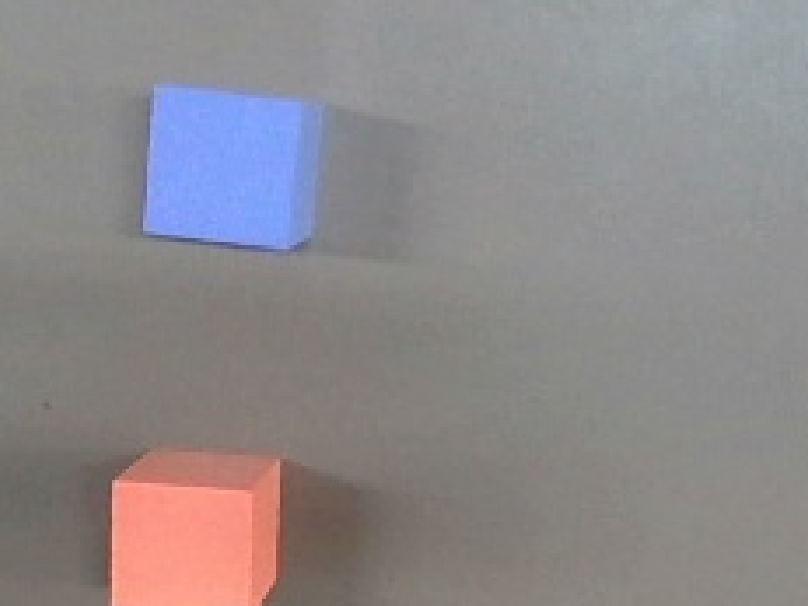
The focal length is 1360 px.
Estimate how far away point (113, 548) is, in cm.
59.3
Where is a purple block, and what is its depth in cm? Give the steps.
Position in the image: (229, 166)
Endpoints: (224, 243), (241, 93)
Size in the image = √((241 − 224)² + (243 − 93)²) = 151 px
Actual size ≈ 6.1 cm
Depth = focal length × actual size / size in the image = 1360 × 6.1 / 151 = 54.9 cm
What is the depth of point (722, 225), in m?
0.600
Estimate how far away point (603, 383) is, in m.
0.620
